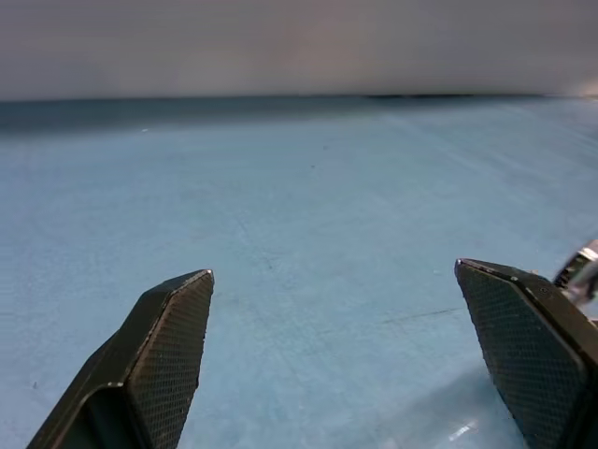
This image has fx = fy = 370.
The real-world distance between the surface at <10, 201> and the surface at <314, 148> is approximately 10.8 in.
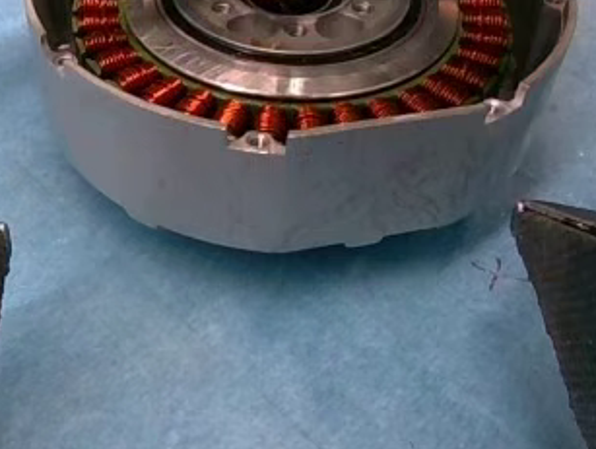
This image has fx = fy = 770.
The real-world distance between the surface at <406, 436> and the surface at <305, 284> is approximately 1.1 in.
